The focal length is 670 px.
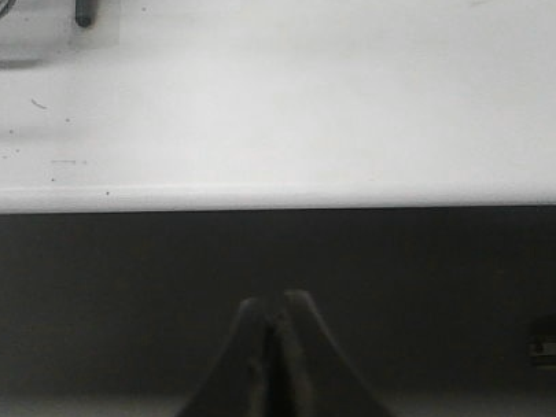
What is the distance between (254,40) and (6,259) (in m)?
0.855

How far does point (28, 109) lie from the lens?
0.395 metres

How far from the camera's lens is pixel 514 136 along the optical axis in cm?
38.6

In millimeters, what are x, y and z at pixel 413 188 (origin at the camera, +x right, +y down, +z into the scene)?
(76, -11, 378)

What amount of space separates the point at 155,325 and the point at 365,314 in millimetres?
334

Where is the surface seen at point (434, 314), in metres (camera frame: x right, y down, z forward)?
(0.246, 0.167, 1.085)

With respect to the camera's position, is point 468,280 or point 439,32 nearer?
point 439,32

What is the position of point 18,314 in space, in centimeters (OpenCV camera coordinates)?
(-41.6, 16.9, 109.7)

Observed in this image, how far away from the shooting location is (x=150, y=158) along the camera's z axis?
1.261ft

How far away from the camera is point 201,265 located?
1.111 metres

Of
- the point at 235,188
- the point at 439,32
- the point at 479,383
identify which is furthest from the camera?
the point at 479,383

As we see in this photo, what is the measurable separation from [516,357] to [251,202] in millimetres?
814

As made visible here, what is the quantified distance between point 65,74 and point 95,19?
0.136 ft

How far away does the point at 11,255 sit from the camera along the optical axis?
1123 mm

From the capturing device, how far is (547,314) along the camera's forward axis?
42.50 inches

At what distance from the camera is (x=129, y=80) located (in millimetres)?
401

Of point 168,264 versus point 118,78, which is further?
point 168,264

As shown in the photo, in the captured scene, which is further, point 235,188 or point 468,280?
point 468,280

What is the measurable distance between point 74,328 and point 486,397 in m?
0.644

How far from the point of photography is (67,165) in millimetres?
383

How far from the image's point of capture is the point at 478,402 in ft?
3.431

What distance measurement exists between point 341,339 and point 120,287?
0.363 metres

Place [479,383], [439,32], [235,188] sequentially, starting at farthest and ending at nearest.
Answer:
[479,383], [439,32], [235,188]
